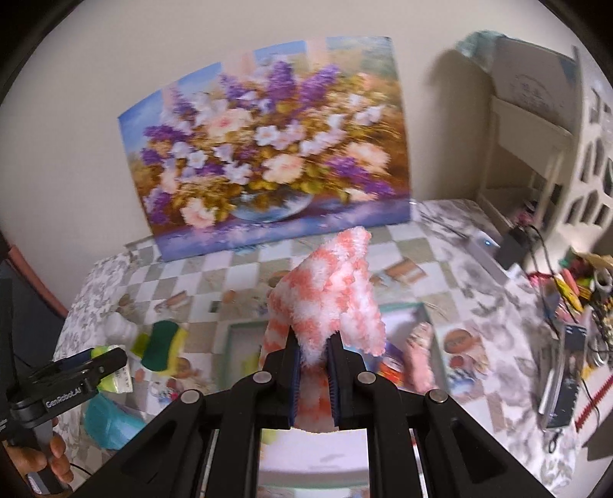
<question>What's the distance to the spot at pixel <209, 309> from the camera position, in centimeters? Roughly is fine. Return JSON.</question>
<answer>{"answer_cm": 40}</answer>
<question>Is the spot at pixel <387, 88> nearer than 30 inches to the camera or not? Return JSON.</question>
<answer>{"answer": true}</answer>
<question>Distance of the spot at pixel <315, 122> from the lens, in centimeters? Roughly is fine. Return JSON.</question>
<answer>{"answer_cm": 36}</answer>
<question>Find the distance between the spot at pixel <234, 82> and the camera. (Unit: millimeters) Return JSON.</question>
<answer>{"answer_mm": 311}</answer>
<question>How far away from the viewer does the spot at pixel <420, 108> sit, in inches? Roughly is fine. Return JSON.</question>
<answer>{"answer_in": 15}</answer>
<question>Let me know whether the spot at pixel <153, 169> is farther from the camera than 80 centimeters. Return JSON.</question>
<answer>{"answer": false}</answer>
